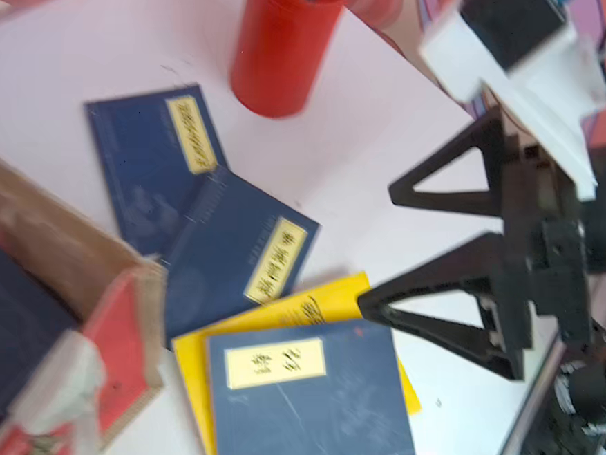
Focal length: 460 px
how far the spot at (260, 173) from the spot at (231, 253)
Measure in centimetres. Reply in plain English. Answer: The distance separating the spot at (260, 173) and the spot at (231, 253) is roughly 11.2 cm.
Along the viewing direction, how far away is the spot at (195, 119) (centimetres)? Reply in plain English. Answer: In this image, the depth of the spot at (195, 119) is roughly 54.4 cm.
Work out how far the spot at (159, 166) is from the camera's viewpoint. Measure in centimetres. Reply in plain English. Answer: By my estimate, the spot at (159, 166) is 50.2 cm from the camera.
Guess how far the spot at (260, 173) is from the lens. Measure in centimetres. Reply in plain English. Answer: From the viewpoint of this photo, the spot at (260, 173) is 54.4 cm away.
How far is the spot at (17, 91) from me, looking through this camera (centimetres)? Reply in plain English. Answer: The spot at (17, 91) is at a depth of 49.7 cm.
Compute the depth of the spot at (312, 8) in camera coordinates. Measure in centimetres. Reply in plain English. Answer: The scene depth at the spot at (312, 8) is 47.3 cm.
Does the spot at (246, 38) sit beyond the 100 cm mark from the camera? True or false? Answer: False
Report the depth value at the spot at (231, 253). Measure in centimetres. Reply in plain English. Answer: The camera is separated from the spot at (231, 253) by 47.2 cm.
